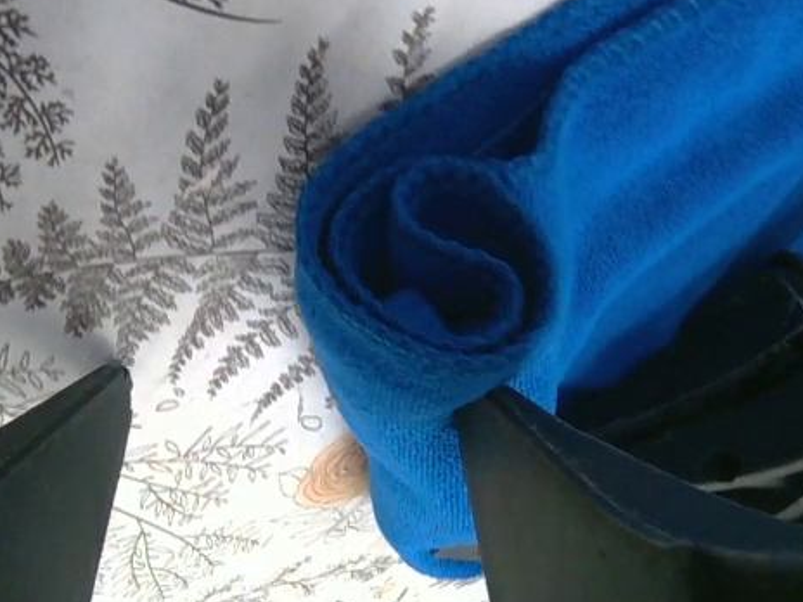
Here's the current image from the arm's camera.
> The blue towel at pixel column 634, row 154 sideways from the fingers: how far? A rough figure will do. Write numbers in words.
Seven centimetres to the right.
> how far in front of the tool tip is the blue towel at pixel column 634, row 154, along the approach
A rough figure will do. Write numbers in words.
Four centimetres.
